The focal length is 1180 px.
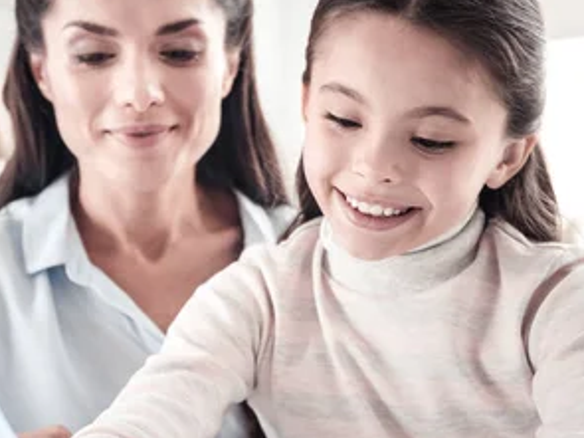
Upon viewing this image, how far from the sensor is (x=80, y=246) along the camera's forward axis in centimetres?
126

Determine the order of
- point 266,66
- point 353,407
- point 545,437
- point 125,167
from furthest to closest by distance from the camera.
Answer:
point 266,66
point 125,167
point 353,407
point 545,437

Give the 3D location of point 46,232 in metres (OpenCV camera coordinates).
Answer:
(-0.27, 0.01, 1.27)

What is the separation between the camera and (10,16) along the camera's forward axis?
99.7 inches

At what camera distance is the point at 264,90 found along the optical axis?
202 centimetres

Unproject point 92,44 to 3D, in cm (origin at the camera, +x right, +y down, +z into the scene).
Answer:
(-20, -18, 121)

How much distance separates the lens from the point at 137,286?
1.29 meters

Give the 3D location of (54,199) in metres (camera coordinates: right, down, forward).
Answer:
(-0.26, -0.02, 1.30)

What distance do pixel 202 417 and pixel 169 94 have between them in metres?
0.44

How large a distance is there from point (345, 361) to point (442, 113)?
23 cm

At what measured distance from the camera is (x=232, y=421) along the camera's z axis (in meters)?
1.15

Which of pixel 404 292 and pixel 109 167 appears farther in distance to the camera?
pixel 109 167

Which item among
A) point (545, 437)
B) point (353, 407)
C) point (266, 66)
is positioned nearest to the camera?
point (545, 437)

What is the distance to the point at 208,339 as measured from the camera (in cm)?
93

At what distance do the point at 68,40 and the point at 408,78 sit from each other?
1.70 ft

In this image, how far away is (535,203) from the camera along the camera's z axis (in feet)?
3.17

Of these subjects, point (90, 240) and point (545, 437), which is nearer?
point (545, 437)

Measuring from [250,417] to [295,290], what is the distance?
7.7 inches

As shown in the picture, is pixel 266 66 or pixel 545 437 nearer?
pixel 545 437

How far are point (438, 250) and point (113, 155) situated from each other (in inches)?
17.8

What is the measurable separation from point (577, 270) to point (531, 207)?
98 millimetres

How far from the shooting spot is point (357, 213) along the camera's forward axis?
0.85m

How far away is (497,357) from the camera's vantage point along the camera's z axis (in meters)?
0.89
